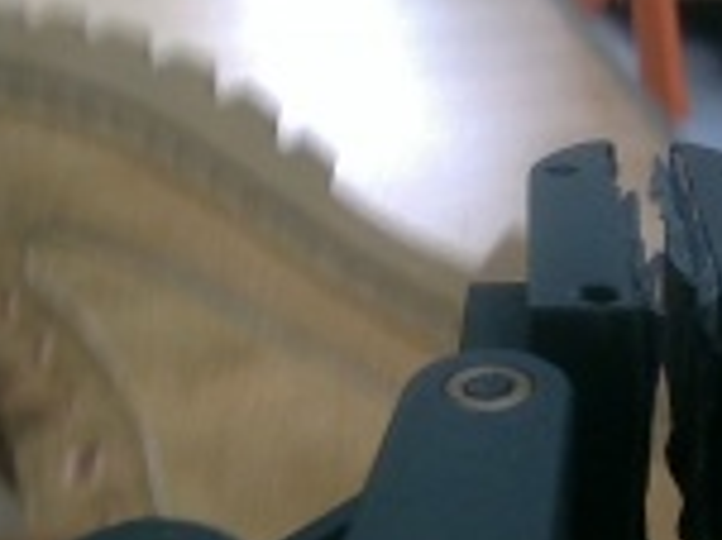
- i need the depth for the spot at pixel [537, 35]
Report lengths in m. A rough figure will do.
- 0.52 m
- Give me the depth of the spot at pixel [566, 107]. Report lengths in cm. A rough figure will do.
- 46 cm
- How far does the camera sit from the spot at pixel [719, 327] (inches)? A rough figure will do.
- 3 in
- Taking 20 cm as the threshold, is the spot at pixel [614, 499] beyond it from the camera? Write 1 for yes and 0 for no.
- 0
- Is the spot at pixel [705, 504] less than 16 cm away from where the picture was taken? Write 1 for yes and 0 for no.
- 1
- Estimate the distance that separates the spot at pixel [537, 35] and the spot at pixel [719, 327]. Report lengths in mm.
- 457 mm
